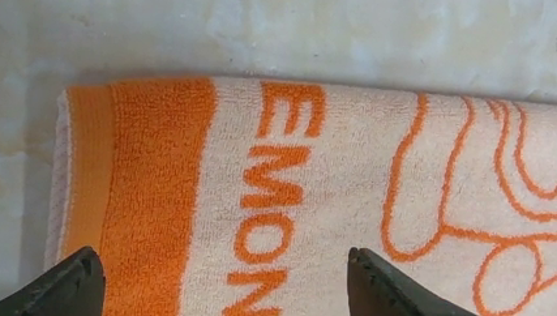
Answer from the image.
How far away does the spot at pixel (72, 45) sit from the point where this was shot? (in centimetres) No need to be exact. 20 centimetres
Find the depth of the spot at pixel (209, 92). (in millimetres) 207 millimetres
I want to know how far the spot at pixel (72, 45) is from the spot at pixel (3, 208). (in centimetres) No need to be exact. 7 centimetres
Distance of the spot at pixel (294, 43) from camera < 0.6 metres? yes
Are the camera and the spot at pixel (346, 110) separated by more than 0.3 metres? no
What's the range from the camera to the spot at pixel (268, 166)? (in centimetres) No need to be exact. 23 centimetres
